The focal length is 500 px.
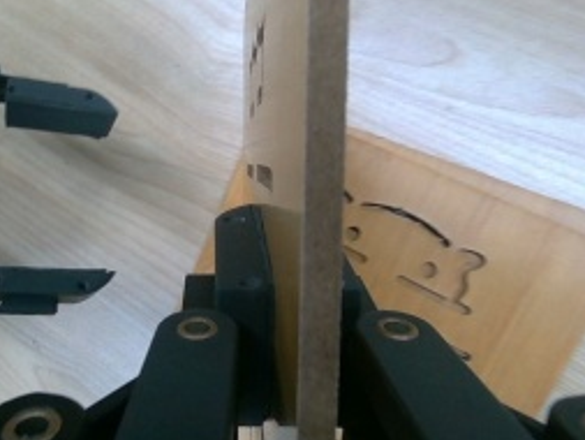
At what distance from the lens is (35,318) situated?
0.244 meters

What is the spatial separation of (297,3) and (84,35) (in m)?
0.217

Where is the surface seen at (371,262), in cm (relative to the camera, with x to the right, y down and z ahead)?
(3.0, 1.7, 20.2)

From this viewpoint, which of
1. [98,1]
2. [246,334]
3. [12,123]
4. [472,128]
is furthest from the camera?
[98,1]

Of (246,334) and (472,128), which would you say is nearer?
(246,334)

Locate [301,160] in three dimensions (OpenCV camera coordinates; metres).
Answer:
(0.001, -0.007, 0.061)

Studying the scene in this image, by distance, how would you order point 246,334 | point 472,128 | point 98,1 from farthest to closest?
point 98,1, point 472,128, point 246,334

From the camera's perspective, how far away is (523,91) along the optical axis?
201 millimetres

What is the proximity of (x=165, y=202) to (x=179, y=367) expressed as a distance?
0.573ft

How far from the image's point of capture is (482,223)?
19.5cm

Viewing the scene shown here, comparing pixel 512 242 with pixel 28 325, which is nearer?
pixel 512 242

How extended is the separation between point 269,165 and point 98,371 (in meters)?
0.190

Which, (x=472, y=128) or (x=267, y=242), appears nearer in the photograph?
(x=267, y=242)

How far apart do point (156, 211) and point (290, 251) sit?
0.174 m

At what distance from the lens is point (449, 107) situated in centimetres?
20.6

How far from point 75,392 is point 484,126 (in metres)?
0.220

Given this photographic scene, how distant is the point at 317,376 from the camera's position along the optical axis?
62 mm

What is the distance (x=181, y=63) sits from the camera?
23.0 cm

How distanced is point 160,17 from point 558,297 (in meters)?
0.203

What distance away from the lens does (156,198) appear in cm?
23.1

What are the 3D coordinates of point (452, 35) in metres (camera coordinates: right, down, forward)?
(0.062, -0.072, 0.206)

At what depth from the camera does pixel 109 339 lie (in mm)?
234

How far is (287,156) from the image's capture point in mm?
71
